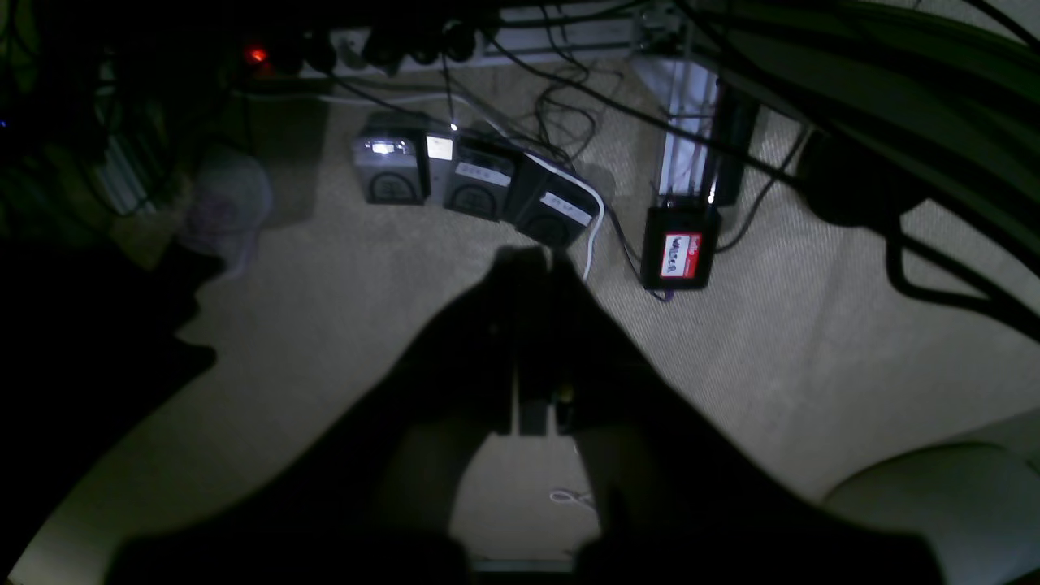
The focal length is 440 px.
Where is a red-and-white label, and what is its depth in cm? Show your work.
Position in the image: (680, 252)
Edges: (677, 278), (684, 232)
Apparent size = √((684 - 677)² + (278 - 232)²) = 47 px
Real size ≈ 6.9 cm
Depth = focal length × real size / apparent size = 440 × 6.9 / 47 = 64.6 cm
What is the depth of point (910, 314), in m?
0.740
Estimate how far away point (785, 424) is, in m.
0.917
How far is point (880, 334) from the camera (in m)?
0.767
